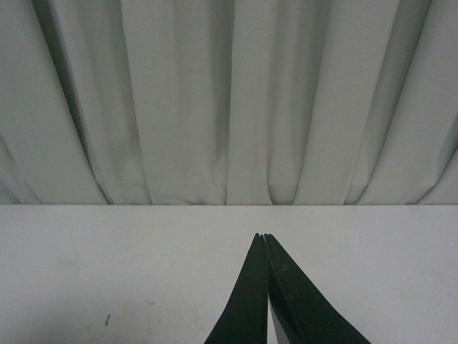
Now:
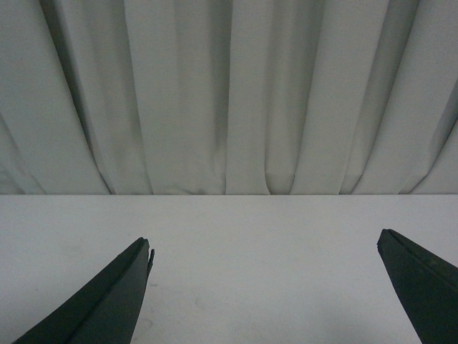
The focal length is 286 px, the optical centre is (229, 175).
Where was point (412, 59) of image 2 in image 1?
[422, 66]
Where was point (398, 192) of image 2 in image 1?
[405, 202]
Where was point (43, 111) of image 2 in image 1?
[38, 120]
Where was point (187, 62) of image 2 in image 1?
[187, 70]
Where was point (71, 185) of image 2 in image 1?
[67, 195]
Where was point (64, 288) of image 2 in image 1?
[58, 306]
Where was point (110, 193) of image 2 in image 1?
[108, 203]
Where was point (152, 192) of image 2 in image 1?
[151, 202]
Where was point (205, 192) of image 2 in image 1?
[206, 202]
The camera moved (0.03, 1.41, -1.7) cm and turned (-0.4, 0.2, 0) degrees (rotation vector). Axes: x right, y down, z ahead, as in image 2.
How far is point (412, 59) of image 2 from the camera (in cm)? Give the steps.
In image 1: (422, 66)
Lens distortion: small
Corrected for the turn = (422, 66) rotated by (0.4, -0.2, 0) degrees = (421, 64)
Parallax in x = 421 - 412 = 9 px, too small to triangulate
Depth by eye ≈ 39.4 cm
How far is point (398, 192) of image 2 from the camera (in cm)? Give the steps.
In image 1: (405, 202)
Lens distortion: small
Corrected for the turn = (405, 202) rotated by (0.4, -0.2, 0) degrees = (404, 200)
Parallax in y = 200 - 192 = 8 px, too small to triangulate
Depth by eye ≈ 56.4 cm
